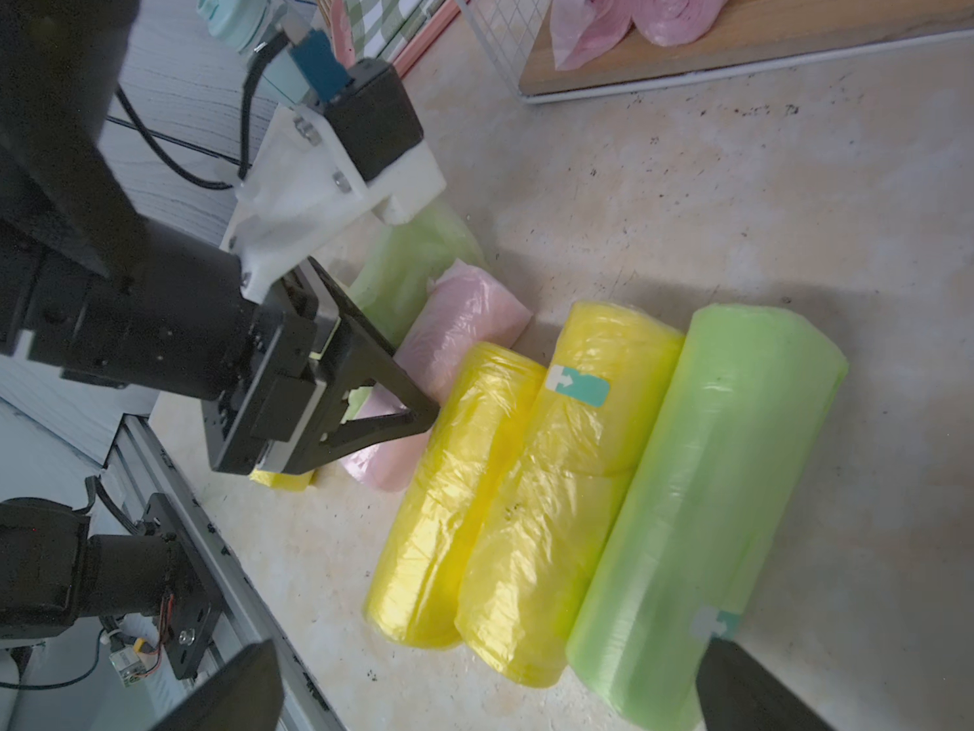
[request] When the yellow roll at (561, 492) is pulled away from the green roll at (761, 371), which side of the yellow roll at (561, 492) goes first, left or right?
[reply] left
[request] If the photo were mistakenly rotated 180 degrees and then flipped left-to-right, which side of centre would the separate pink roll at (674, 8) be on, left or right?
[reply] right
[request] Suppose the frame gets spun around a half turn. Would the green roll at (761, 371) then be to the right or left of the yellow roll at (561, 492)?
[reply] left
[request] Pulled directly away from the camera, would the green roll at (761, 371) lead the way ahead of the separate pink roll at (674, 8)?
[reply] no
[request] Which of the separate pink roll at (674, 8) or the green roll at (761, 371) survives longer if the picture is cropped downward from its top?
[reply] the green roll
